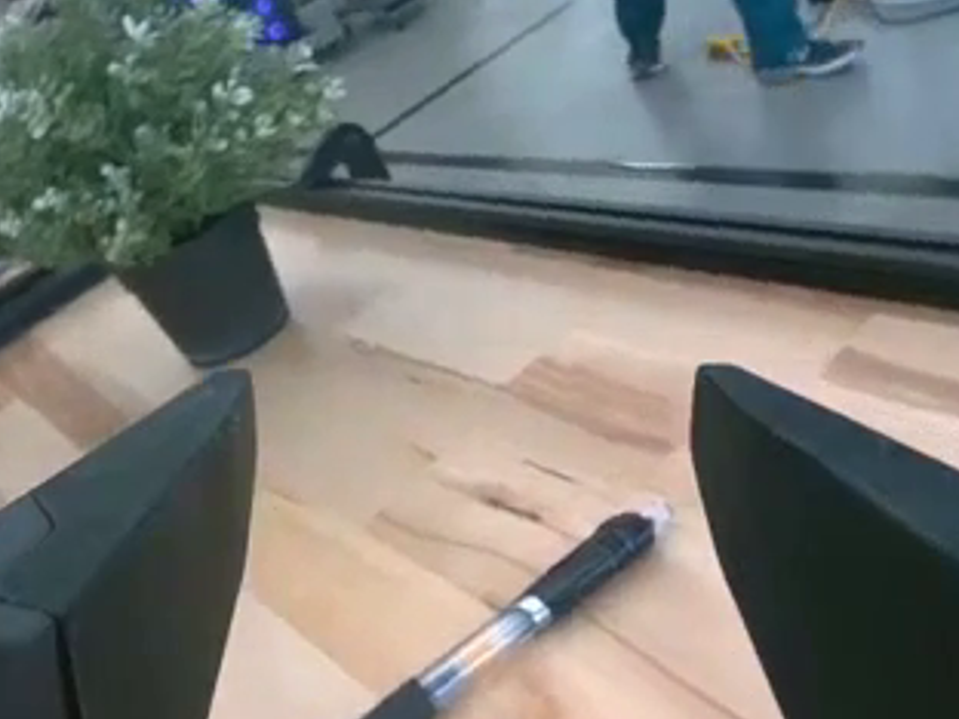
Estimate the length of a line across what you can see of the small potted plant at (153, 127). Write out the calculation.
Actual size ≈ 14.9 cm
Edge pixels: (80, 263), (223, 1)
Size in the image = √((223 - 80)² + (263 - 1)²) = 298 px
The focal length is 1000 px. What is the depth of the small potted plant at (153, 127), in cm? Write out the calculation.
Distance = focal length · actual size / size in the image = 1000 · 14.9 / 298 = 50.0 cm
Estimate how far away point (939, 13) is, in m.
2.639
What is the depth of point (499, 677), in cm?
29.1
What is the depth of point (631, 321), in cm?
42.5
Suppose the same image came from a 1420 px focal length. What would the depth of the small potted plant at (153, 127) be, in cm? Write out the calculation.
Distance = focal length · actual size / size in the image = 1420 · 14.9 / 298 = 71.0 cm
